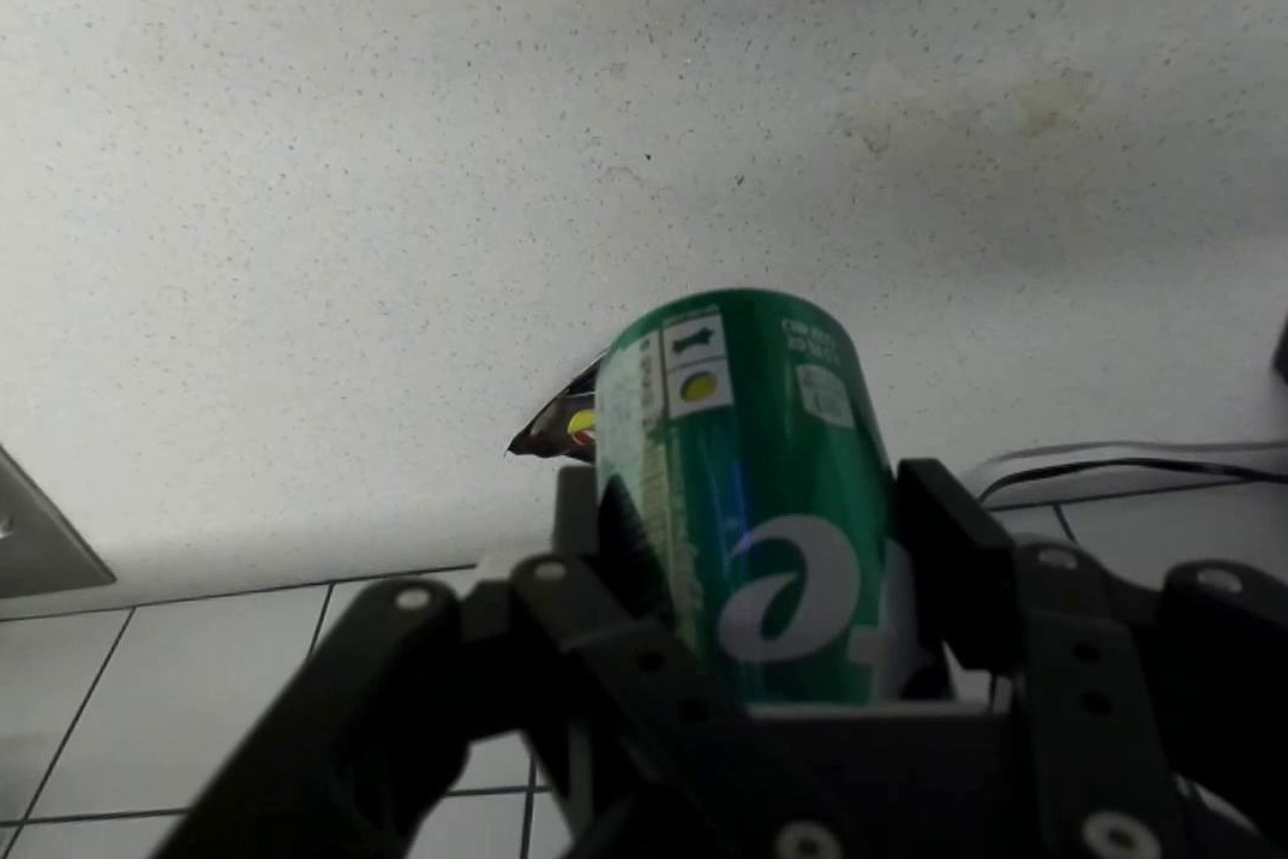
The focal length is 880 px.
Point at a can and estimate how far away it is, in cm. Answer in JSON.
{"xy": [749, 416], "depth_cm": 14.8}
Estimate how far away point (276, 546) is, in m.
0.756
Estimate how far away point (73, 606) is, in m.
0.826
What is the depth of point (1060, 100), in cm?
47.8
